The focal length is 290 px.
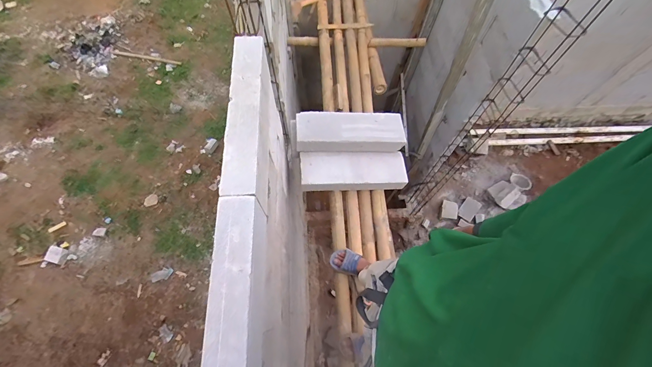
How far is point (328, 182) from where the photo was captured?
155.9 centimetres

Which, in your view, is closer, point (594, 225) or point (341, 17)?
point (594, 225)

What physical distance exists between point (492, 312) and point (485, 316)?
11mm

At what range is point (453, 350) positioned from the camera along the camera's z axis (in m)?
0.299

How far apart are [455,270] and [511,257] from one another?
0.417 ft

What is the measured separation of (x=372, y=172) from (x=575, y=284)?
1415mm

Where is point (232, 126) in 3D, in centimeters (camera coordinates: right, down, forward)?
(-27.8, -17.0, 85.3)

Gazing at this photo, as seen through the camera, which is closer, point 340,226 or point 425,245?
point 425,245

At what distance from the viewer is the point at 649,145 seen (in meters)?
0.204

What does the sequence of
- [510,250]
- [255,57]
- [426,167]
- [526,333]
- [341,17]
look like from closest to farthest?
[526,333], [510,250], [255,57], [341,17], [426,167]

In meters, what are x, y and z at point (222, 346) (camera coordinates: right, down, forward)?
(-0.224, 0.352, 0.622)

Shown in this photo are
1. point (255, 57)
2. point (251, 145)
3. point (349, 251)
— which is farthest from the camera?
point (349, 251)

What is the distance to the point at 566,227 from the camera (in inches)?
8.71

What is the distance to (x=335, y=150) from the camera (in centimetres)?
157.4

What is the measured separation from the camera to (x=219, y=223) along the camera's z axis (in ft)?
2.425

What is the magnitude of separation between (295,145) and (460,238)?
48.14 inches

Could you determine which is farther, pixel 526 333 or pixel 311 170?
pixel 311 170

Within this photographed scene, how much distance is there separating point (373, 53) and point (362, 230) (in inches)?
53.10

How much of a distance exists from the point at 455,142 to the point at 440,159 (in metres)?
0.266

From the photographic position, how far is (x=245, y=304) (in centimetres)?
66.3

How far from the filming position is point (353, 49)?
2.056 meters

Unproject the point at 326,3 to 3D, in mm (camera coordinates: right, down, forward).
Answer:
(5, -1320, 2108)

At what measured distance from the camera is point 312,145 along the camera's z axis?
5.052 ft
